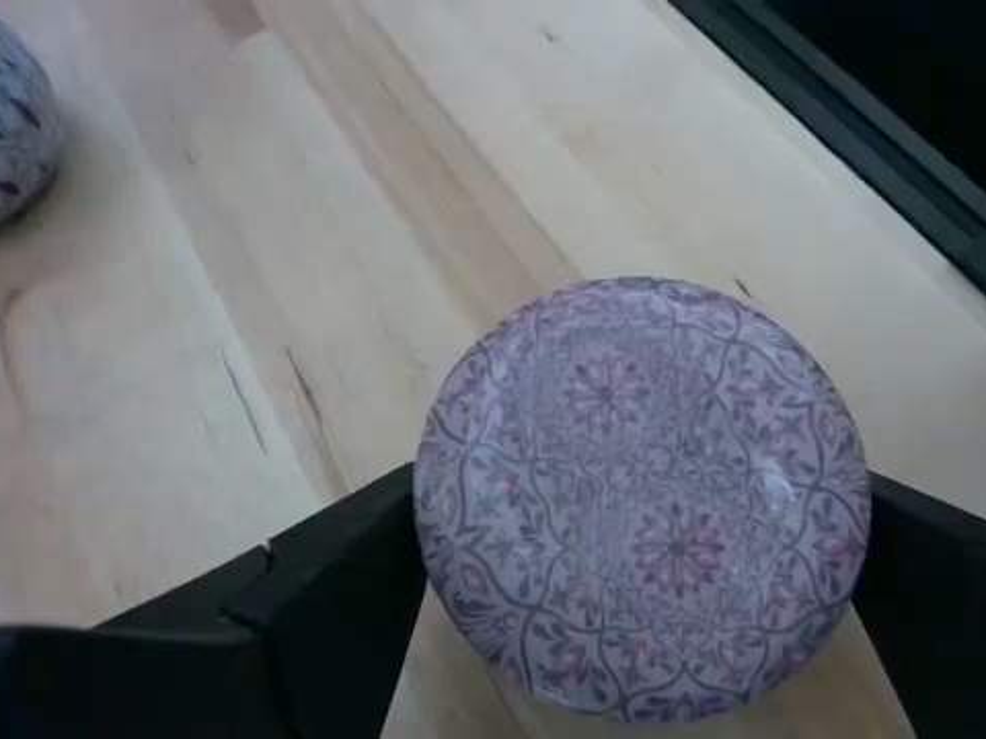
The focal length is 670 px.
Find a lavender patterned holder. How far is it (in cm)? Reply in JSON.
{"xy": [643, 493], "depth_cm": 8.2}
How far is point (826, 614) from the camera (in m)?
0.08
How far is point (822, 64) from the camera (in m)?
0.16
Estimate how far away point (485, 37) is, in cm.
17.3
